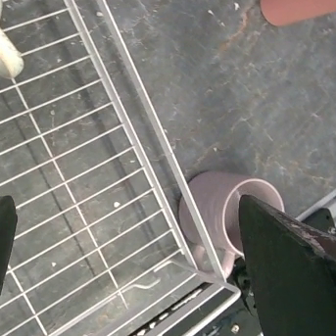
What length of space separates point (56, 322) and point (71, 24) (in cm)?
33.6

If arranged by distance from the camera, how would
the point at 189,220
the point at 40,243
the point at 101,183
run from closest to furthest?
the point at 40,243 → the point at 101,183 → the point at 189,220

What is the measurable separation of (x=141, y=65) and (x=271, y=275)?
38.9 centimetres

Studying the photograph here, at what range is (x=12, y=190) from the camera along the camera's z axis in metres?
0.39

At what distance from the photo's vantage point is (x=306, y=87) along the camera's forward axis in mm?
610

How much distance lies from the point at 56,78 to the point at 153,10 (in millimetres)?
157

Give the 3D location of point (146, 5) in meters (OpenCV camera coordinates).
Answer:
(-0.027, -0.204, 0.470)

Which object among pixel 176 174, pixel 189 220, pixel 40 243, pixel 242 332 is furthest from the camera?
pixel 242 332

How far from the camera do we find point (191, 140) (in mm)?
505

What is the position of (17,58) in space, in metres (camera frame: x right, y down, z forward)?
(-0.123, -0.090, 0.298)

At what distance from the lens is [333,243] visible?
4.01 inches

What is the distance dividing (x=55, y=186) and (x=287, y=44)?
407mm

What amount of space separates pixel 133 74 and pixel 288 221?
0.853ft

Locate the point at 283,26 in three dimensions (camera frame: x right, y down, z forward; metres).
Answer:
(0.173, -0.213, 0.584)

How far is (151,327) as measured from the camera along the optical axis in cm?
48.0

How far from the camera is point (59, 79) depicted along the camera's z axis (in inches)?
16.40

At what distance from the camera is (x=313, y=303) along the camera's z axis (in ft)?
0.30

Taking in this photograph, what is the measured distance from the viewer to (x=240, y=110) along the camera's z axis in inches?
21.45

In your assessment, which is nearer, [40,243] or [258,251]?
[258,251]

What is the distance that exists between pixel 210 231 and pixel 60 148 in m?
0.19

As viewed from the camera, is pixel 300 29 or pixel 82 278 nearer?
pixel 82 278

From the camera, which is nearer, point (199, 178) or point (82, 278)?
point (82, 278)

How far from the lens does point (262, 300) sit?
0.419 ft
